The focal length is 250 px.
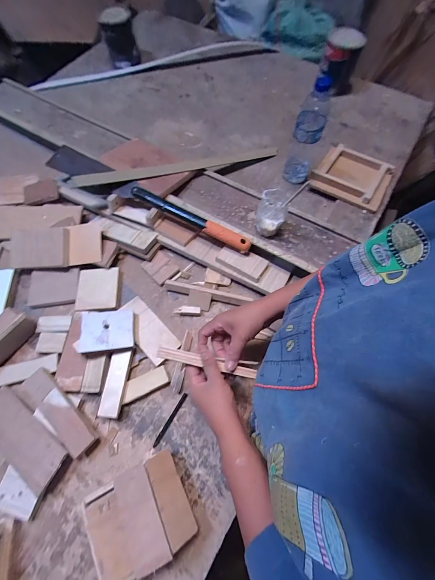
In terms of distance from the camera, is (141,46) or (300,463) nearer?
(300,463)

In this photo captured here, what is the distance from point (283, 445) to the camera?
25.4 cm

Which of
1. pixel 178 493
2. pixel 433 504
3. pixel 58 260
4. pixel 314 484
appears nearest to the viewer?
pixel 433 504

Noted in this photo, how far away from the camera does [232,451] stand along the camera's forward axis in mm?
317

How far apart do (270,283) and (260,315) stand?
178 millimetres

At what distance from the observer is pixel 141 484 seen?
37.1 cm

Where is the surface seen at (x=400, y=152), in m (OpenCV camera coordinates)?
(0.525, -0.395, 0.725)

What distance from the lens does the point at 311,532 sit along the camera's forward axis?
0.625 ft

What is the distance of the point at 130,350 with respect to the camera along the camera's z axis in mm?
505

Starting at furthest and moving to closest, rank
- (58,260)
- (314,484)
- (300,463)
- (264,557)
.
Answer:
(58,260), (264,557), (300,463), (314,484)

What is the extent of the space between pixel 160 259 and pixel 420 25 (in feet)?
3.347

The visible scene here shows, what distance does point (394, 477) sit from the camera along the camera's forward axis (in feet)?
0.485

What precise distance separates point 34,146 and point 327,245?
911mm

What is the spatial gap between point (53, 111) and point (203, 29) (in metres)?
0.680

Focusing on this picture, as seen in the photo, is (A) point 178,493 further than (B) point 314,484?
Yes

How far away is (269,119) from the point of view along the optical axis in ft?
2.664

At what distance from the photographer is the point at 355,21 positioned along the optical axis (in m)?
1.075

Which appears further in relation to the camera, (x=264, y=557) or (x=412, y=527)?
(x=264, y=557)

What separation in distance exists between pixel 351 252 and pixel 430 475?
198 millimetres

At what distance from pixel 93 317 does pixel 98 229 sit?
0.226 metres

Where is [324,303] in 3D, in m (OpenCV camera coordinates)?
(0.122, 0.015, 0.287)

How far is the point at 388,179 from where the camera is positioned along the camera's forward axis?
2.225 feet

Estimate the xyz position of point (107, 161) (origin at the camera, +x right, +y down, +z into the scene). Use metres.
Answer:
(-0.289, -0.337, 0.662)
